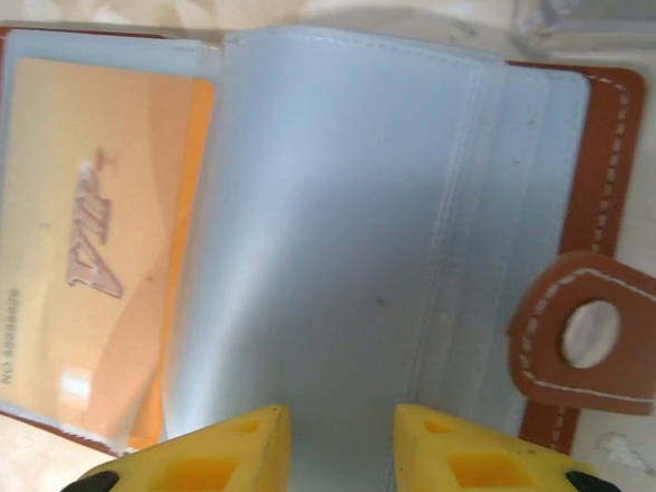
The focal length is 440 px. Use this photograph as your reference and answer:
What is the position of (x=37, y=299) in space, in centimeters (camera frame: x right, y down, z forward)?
(-7.1, 1.3, 10.8)

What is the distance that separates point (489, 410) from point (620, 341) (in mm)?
29

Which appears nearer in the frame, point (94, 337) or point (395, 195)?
point (395, 195)

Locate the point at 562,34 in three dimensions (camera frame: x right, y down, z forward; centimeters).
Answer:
(4.7, -4.3, 8.8)

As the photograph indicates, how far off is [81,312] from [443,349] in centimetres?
8.3

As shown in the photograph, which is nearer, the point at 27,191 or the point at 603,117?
the point at 603,117

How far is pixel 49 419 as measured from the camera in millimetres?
113

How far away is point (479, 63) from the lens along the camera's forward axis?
8.5 cm

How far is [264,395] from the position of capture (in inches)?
3.50

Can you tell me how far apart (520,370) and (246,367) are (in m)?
0.054

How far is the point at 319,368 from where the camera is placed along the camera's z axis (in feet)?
0.285

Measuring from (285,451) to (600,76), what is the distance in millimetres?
98

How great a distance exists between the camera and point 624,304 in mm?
82

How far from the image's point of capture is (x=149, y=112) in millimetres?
98

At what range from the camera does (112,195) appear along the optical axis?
101 millimetres

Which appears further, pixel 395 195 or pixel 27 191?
pixel 27 191

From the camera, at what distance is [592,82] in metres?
0.086

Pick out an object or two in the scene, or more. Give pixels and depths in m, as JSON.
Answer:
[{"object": "pale sleeve", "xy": [351, 243], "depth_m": 0.085}]
